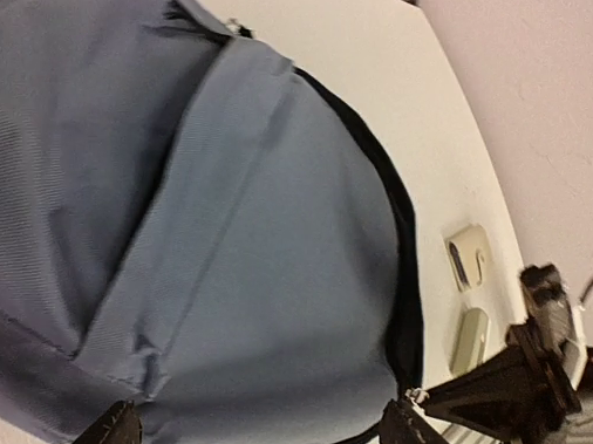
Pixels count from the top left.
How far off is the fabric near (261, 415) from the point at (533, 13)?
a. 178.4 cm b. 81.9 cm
b
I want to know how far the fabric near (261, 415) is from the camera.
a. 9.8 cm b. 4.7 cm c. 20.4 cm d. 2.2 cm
c
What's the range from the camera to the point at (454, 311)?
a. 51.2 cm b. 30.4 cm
a
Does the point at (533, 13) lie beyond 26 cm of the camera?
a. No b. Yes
b
